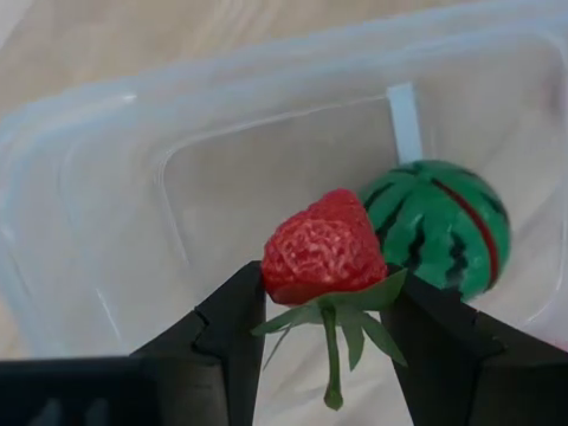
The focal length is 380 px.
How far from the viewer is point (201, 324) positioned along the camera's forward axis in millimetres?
69

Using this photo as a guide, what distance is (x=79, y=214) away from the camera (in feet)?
0.539

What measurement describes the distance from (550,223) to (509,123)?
0.219 feet

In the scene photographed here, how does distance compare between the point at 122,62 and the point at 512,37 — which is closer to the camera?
the point at 122,62

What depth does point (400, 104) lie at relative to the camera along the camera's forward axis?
0.175m

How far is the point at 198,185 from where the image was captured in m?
0.170

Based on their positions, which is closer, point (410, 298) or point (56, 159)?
point (410, 298)

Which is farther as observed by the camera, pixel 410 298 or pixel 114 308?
pixel 114 308

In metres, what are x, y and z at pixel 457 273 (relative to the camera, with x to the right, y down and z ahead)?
(0.060, 0.021, 0.131)

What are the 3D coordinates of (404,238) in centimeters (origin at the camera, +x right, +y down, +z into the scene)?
(4.2, 0.9, 13.3)

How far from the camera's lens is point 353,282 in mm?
87

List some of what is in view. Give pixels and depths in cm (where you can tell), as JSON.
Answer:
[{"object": "small red strawberry", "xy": [316, 247], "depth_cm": 8.9}, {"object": "green striped melon", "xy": [440, 225], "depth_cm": 13.0}, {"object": "clear tupperware", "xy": [55, 167]}]

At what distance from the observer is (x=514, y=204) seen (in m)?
0.202

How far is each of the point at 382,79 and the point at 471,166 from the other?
6.6 cm

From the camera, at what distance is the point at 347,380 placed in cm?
21.6

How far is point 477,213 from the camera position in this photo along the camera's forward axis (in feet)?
0.432

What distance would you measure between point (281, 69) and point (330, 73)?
22 millimetres

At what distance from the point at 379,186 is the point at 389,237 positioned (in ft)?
0.079
